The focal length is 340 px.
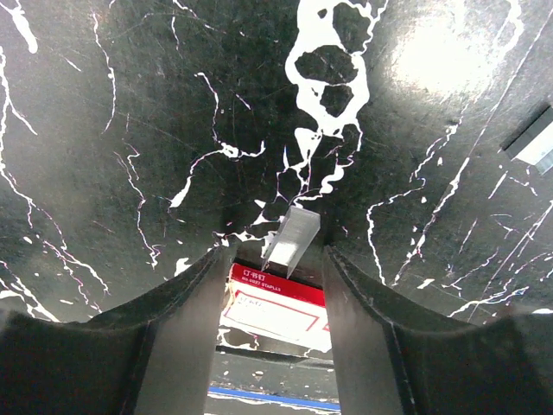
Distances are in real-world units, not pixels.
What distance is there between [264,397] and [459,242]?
214mm

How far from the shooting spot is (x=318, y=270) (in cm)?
15.9

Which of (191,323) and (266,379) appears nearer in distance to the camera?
(191,323)

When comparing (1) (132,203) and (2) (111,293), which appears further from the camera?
(2) (111,293)

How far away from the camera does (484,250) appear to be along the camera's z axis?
14.0 cm

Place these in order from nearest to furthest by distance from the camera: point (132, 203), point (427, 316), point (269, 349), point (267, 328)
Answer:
1. point (427, 316)
2. point (132, 203)
3. point (267, 328)
4. point (269, 349)

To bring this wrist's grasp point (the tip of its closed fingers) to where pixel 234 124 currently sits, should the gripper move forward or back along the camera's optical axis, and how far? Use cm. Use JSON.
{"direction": "back", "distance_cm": 3.6}

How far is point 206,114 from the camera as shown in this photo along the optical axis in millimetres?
111

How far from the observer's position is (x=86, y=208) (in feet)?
0.479

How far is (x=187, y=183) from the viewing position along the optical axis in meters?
0.131

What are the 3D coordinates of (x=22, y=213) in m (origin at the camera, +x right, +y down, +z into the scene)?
(-0.116, 0.001, 0.152)

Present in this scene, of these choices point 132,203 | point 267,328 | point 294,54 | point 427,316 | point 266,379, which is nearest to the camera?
point 427,316

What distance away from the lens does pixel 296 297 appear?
6.22 inches

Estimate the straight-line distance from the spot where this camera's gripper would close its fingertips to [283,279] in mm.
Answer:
19

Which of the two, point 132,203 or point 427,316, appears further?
point 132,203

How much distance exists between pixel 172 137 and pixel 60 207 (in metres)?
0.070

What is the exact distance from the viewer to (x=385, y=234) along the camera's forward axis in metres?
0.139

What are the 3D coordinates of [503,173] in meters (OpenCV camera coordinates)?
(0.078, -0.013, 0.115)

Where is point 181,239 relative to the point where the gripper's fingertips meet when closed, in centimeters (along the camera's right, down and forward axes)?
(-4.2, -0.7, 0.4)

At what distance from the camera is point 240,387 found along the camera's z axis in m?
0.271

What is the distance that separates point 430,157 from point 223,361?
203mm

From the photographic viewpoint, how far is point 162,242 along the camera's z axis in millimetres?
156

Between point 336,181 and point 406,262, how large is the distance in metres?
0.055

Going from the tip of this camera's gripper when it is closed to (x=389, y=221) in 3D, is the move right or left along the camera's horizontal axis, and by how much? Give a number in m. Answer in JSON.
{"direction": "right", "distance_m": 0.046}

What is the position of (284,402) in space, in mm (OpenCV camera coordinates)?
(6, 157, 277)

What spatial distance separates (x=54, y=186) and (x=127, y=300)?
8.2cm

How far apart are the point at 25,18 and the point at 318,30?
84 millimetres
